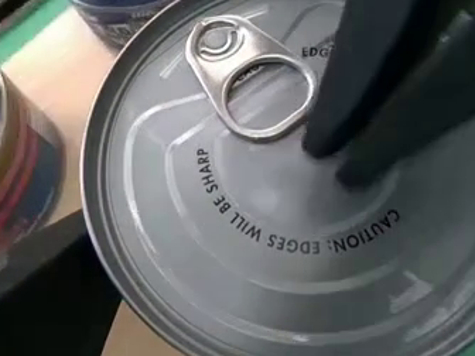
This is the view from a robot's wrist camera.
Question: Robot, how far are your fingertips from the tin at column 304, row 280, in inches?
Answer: 1.6in.

